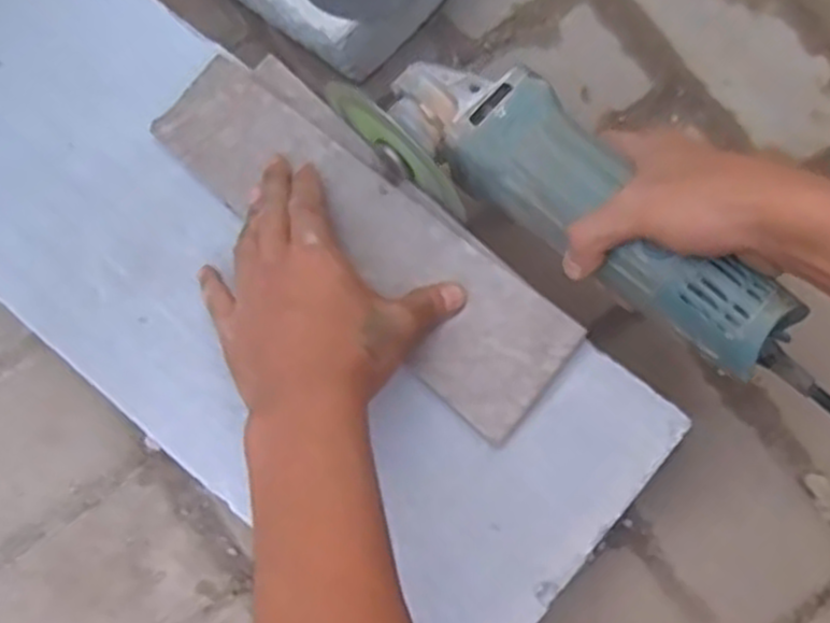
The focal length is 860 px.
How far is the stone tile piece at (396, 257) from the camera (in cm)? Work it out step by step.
Edge pixels: (193, 79), (544, 394)
Physical span: about 26.7 cm
Apparent span = sqrt((544 - 193)^2 + (394 - 79)^2) = 472 px
Depth = focal length * physical span / apparent span = 860 * 26.7 / 472 = 48.6 cm
